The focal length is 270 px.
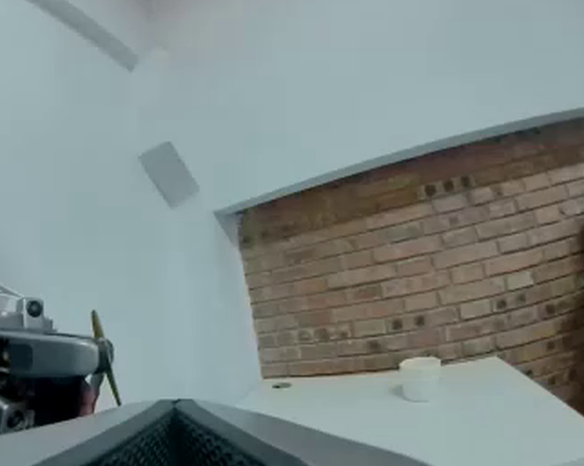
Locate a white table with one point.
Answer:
(476,423)

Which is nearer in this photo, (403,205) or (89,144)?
(89,144)

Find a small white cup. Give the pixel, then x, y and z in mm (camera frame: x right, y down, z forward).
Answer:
(419, 379), at (338, 343, 648)

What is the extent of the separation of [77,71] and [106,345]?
40.44 inches

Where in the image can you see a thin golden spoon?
(97, 325)

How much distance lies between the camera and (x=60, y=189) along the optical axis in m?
0.54

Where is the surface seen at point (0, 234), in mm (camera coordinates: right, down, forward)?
(-602, -20, 365)

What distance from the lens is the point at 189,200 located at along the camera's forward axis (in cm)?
97.4

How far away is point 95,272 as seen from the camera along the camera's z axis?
1.884ft

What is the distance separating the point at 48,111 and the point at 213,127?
622 millimetres

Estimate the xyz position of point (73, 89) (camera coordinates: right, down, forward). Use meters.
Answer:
(-0.653, -0.508, 0.660)

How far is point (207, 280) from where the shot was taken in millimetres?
913

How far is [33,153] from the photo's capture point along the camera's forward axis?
0.49m

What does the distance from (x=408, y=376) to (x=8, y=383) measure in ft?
2.61

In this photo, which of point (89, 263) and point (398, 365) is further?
point (398, 365)

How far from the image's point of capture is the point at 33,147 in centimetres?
48.9

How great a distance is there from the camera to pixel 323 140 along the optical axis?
965mm

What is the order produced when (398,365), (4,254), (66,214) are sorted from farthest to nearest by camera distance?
(398,365)
(66,214)
(4,254)

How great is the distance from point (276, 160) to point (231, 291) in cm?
50.4

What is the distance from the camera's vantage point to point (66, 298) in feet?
1.57
